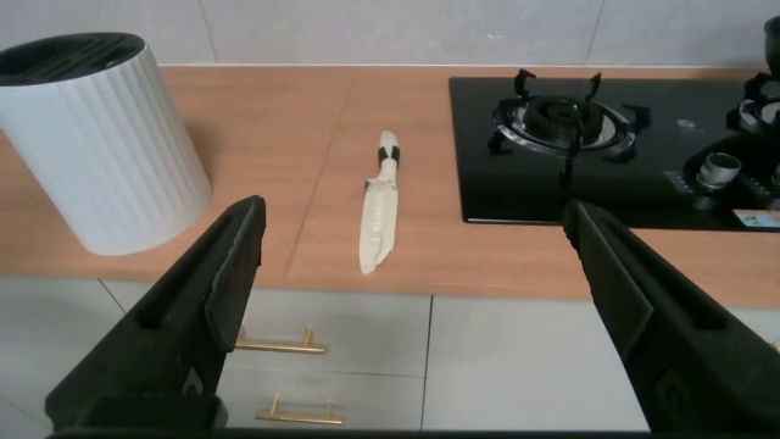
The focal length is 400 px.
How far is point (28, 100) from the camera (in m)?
0.32
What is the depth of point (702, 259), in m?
0.44
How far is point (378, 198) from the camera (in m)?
0.50
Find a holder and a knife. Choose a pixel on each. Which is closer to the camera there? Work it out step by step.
Holder: pixel (105, 139), depth ≈ 36.7 cm
Knife: pixel (379, 218), depth ≈ 47.5 cm
Depths: 36.7 < 47.5
Answer: holder
